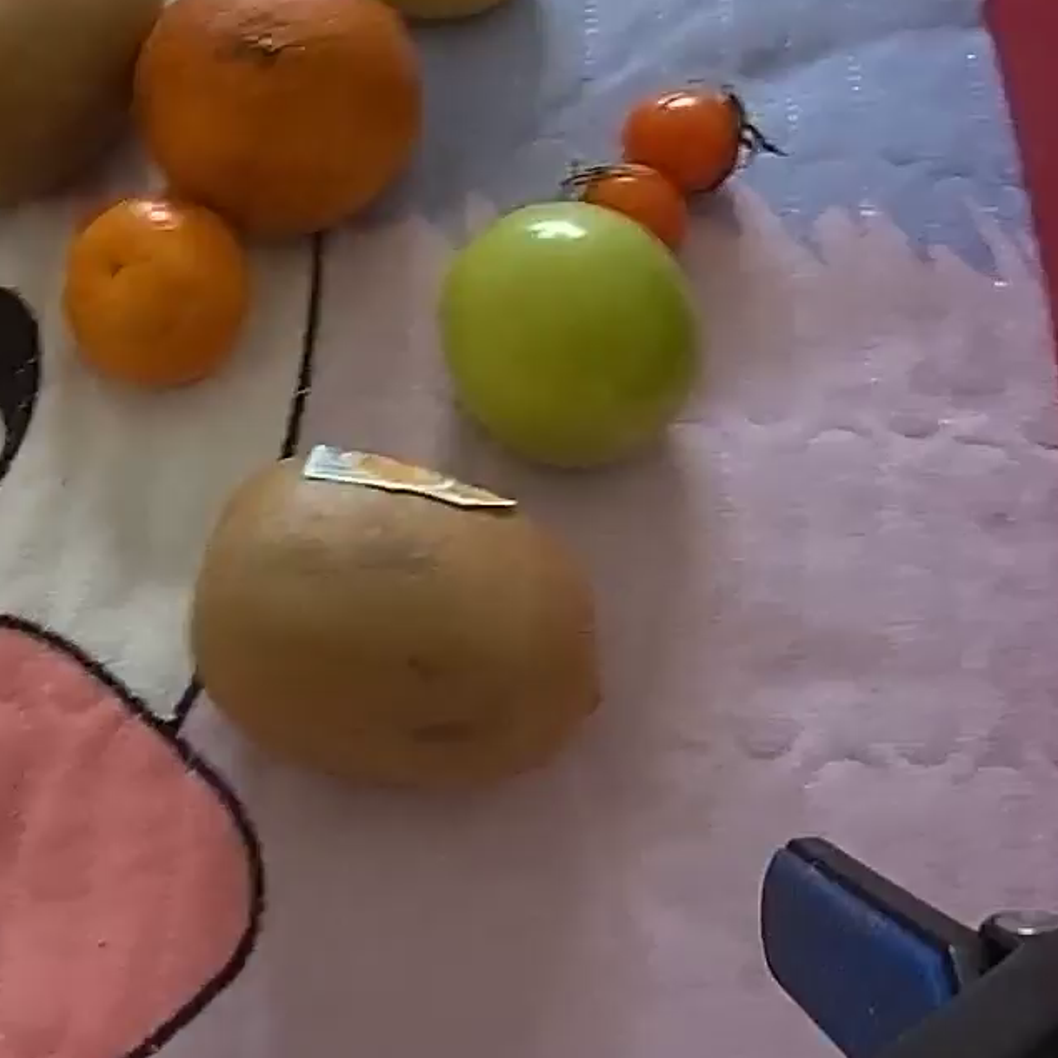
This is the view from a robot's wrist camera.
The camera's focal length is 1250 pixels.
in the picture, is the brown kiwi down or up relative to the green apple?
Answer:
down
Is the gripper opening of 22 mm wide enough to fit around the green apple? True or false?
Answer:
false
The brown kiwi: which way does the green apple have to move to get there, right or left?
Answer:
left
